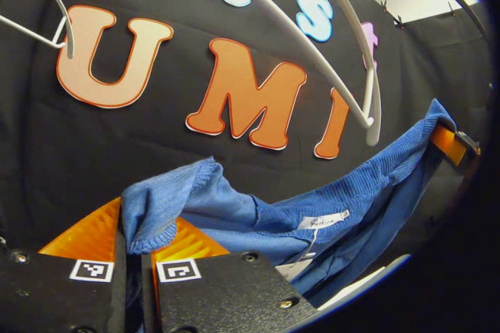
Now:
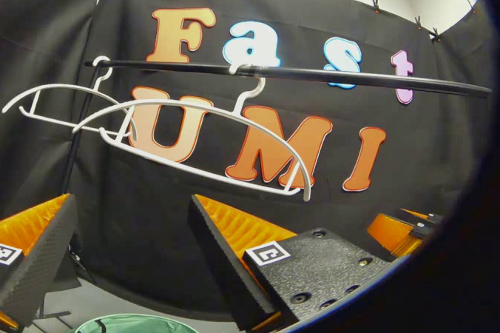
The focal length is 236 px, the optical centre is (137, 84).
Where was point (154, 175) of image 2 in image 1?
[90, 126]
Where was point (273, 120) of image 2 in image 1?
[244, 60]
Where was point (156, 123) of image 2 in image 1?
[95, 52]
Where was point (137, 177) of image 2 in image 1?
[64, 128]
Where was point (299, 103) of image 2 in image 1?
[271, 45]
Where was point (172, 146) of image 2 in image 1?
[115, 83]
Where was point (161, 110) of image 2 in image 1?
[104, 35]
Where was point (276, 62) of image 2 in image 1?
[246, 0]
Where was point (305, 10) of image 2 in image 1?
out of view
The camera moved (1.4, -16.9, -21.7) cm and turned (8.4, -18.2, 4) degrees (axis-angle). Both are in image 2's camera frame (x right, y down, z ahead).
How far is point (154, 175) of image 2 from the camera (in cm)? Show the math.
In image 1: (90, 126)
Lens distortion: too large to triangulate
Depth by eye: about 83.9 cm
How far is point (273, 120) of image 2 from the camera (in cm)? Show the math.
In image 1: (244, 60)
Lens distortion: too large to triangulate
Depth by eye: about 73.4 cm
